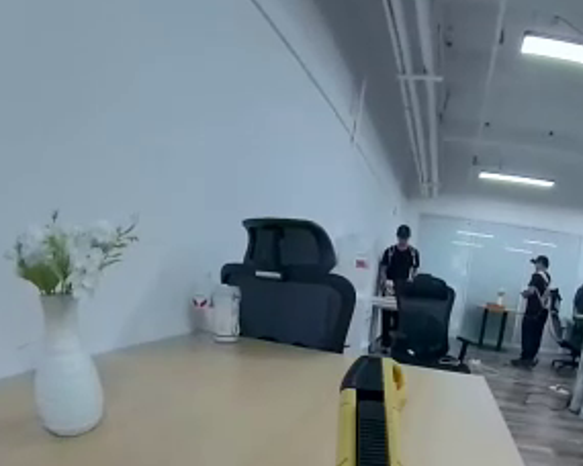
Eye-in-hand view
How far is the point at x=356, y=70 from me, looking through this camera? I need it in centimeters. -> ~260.7 centimetres.
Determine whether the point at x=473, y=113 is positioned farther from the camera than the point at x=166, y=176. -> Yes.
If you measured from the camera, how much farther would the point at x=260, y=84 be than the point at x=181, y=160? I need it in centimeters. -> ~38.7 centimetres.
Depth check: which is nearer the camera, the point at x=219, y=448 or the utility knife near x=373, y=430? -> The utility knife near x=373, y=430.
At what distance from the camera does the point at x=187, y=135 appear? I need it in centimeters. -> ~107.7 centimetres.
